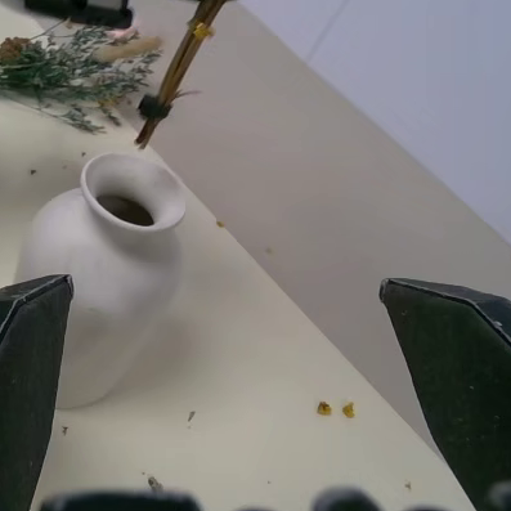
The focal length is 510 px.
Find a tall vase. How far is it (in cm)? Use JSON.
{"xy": [106, 234], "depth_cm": 21.7}
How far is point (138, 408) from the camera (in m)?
0.31
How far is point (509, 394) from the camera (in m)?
0.07
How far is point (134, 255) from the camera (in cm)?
22.2
